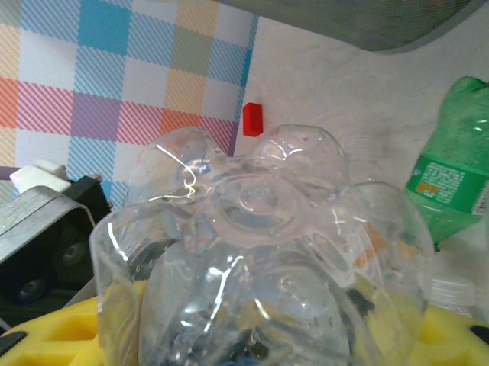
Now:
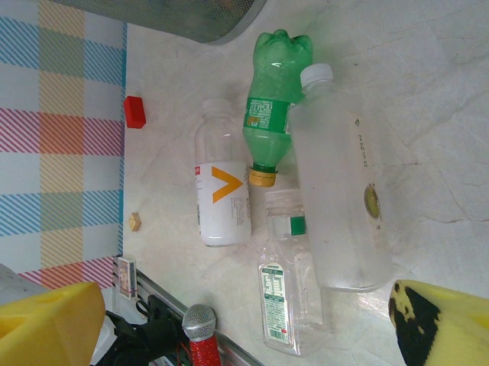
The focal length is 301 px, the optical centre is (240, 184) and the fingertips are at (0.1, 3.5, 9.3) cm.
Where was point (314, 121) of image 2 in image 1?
out of view
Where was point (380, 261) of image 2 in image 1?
out of view
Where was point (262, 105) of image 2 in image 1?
[447, 174]
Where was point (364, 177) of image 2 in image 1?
out of view
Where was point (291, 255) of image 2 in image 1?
out of view
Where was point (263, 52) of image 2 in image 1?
[463, 105]
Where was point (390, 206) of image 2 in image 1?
out of view
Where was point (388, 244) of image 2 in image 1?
out of view
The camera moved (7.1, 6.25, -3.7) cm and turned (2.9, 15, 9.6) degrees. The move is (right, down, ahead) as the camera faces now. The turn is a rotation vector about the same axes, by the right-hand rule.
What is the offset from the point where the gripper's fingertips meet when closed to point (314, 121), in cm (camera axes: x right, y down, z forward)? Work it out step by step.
Match in image 1: out of view, so can't triangulate
Estimated depth ≈ 26.5 cm
Right of the camera = (x − centre x) × depth ÷ focal length = (314 − 240) × 26.5 ÷ 301 = 6.5 cm
Down from the camera = (y − centre y) × depth ÷ focal length = (121 − 184) × 26.5 ÷ 301 = -5.5 cm
From the fingertips = (right, down, depth) − fingertips = (6.5, -5.5, 26.5) − (0.1, 3.5, 9.3) = (6.4, -9.0, 17.2) cm
Between the fingers? no
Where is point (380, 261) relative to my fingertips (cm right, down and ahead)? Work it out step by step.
Match in image 1: out of view, so can't triangulate
Estimated depth ≈ 24.5 cm
Right of the camera = (x − centre x) × depth ÷ focal length = (380 − 240) × 24.5 ÷ 301 = 11.4 cm
Down from the camera = (y − centre y) × depth ÷ focal length = (261 − 184) × 24.5 ÷ 301 = 6.3 cm
From the fingertips = (right, down, depth) − fingertips = (11.4, 6.3, 24.5) − (0.1, 3.5, 9.3) = (11.3, 2.8, 15.2) cm
Between the fingers? no
